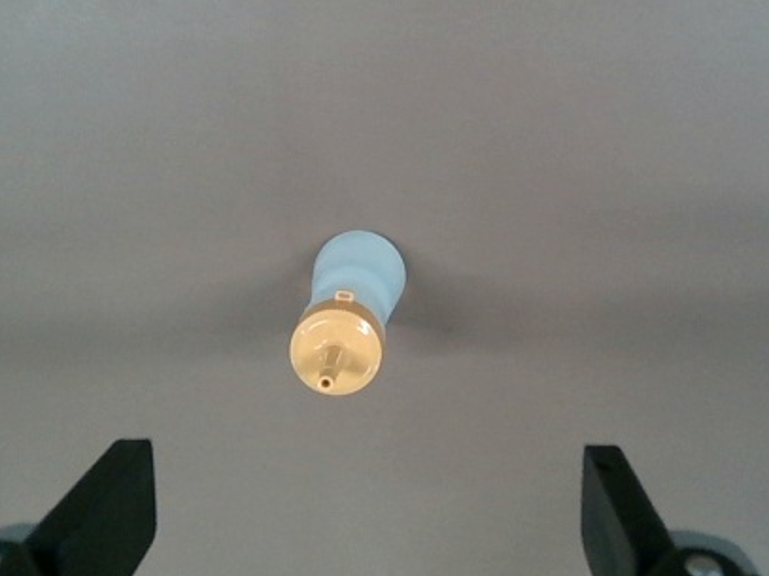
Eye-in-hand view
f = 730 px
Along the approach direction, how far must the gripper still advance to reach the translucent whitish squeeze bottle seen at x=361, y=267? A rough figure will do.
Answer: 330 mm
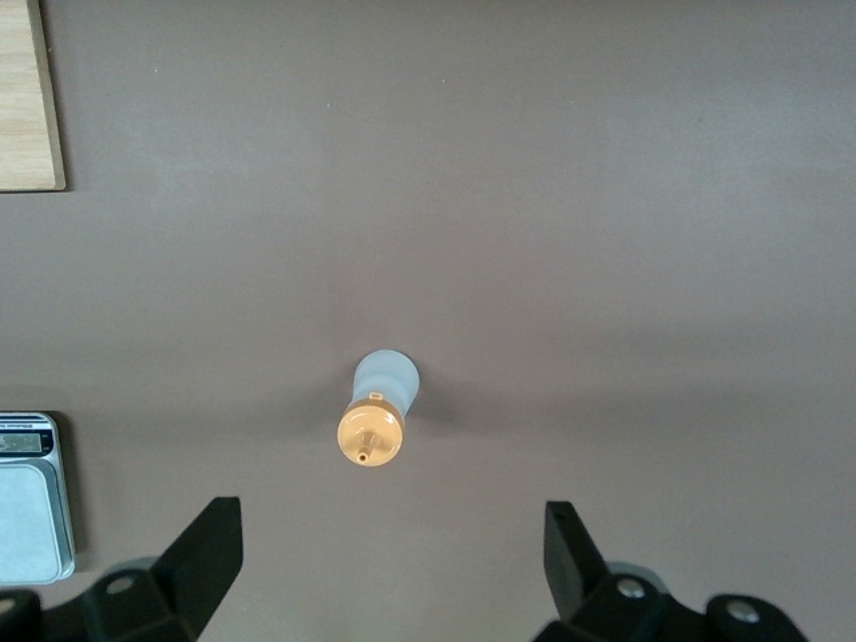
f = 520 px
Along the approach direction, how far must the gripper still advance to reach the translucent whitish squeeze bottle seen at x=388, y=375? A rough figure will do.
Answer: 332 mm
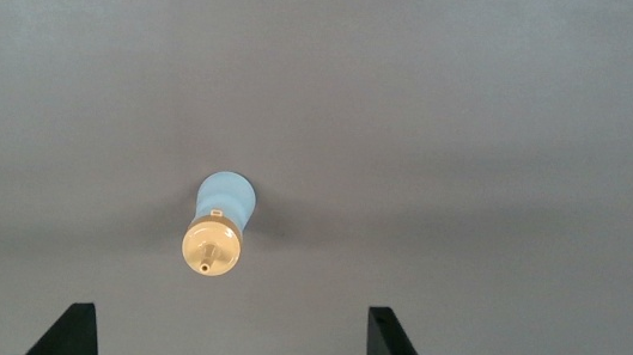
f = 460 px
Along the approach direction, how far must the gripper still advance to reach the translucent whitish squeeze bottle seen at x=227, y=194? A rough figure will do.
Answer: 332 mm
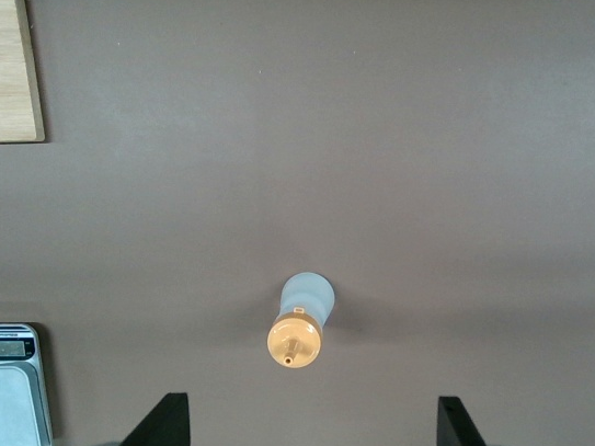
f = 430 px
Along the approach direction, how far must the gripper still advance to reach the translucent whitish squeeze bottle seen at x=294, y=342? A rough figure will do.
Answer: 242 mm
